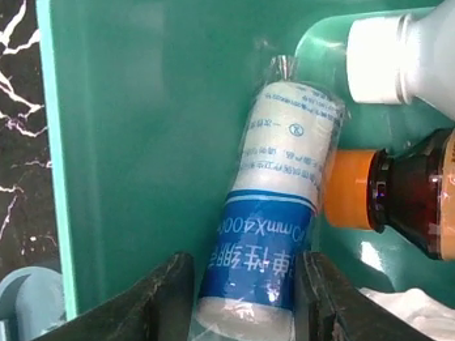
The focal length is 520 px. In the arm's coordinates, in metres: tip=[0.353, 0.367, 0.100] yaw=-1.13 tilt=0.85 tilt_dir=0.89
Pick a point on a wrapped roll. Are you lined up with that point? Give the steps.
Wrapped roll: at (277, 183)
Where the gripper would land if lowered straight down: (242, 258)
Offset right in the picture ≈ 0.007 m
Offset up in the picture ≈ 0.022 m
Picture right, in the arm's axes = (cos(yaw), sin(yaw)) = (cos(-1.13), sin(-1.13)) = (0.427, -0.904)
Picture up, in the arm's axes = (-sin(yaw), cos(yaw)) = (0.904, 0.427)
Move = offset right · picture right + offset up · picture up = 0.007 · (0.427, -0.904) + 0.022 · (0.904, 0.427) = (0.023, 0.003) m
Target = tip + move = (0.353, 0.367) + (0.023, 0.003) = (0.376, 0.370) m
Distance to move = √(0.023² + 0.003²) = 0.023 m
Lined up (within 0.02 m)? 0.023 ≥ 0.02, so no
